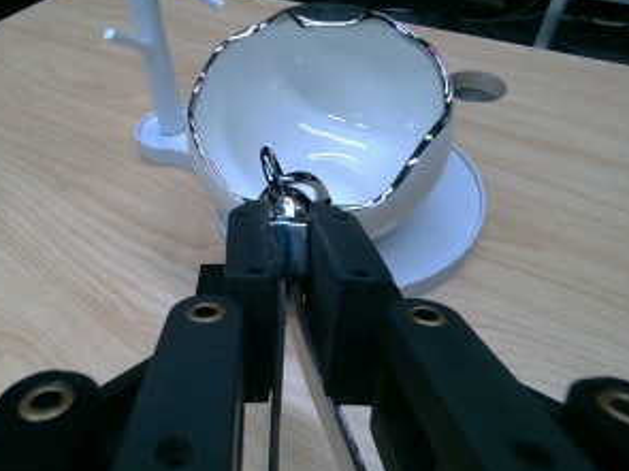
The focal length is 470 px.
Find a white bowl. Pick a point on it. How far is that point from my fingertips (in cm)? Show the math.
Where the fingertips would meet: pixel (287, 252), depth ≈ 11.2 cm
White bowl: pixel (325, 86), depth ≈ 28.8 cm
Ahead = object depth − fingertip depth = 28.8 − 11.2 = 17.6 cm
Right of the fingertips ≈ 3.7 cm
Down from the fingertips ≈ -9.3 cm
Distance = √(ahead² + right² + down²) = √(17.6² + 3.7² + (-9.3)²) = 20.2 cm
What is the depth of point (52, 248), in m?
0.30
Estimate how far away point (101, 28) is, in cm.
53.3
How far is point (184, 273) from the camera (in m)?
0.28
